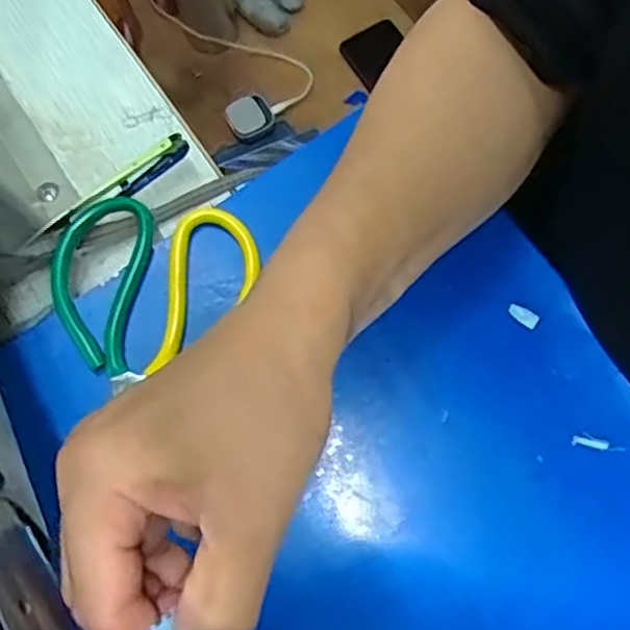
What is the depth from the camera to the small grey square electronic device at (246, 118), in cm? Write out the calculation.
Edge pixels: (230, 129), (270, 106)
True size across the line of sight ≈ 6.0 cm
Apparent size = √((270 − 230)² + (129 − 106)²) = 46 px
Focal length ≈ 680 px
Depth = focal length × true size ÷ apparent size = 680 × 6.0 ÷ 46 = 88.7 cm
